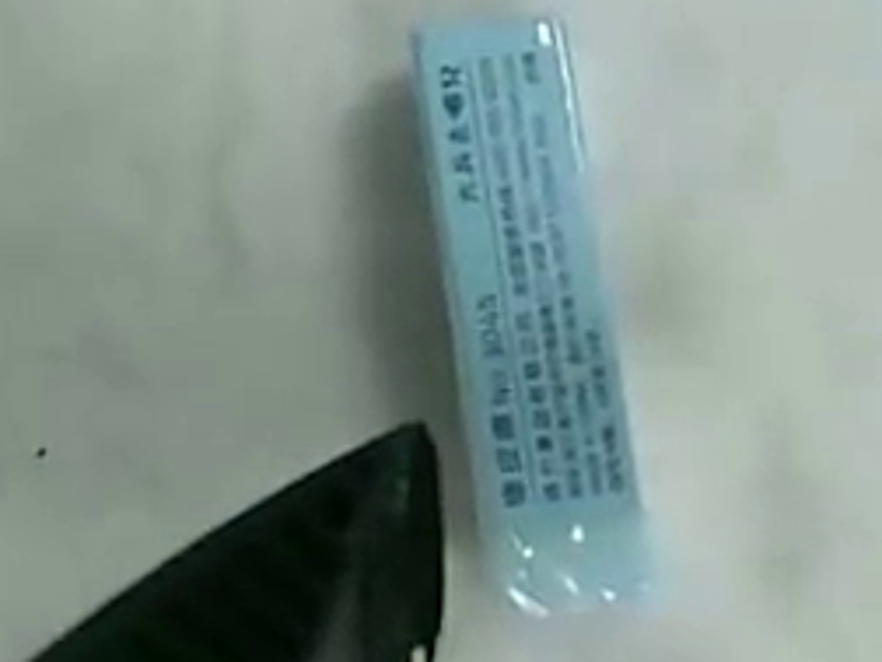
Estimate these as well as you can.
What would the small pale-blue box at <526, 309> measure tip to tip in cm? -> 6.2
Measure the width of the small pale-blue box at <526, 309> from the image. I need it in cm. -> 1.6
